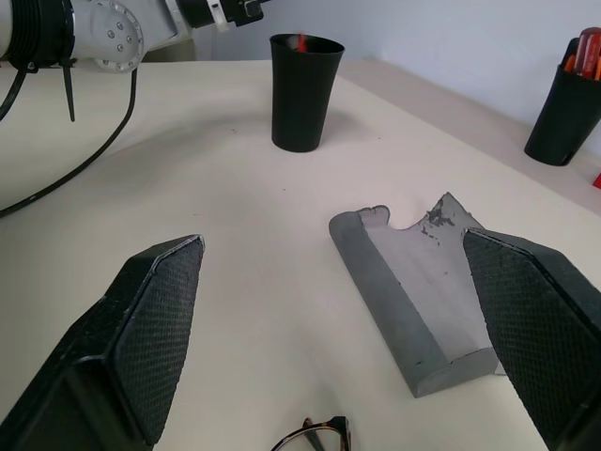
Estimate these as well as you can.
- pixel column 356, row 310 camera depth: 26.0 centimetres.
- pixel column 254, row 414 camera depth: 19.4 centimetres.
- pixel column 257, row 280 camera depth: 27.0 centimetres.
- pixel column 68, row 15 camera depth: 26.0 centimetres.
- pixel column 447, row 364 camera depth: 20.1 centimetres.
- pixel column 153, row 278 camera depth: 7.1 centimetres.
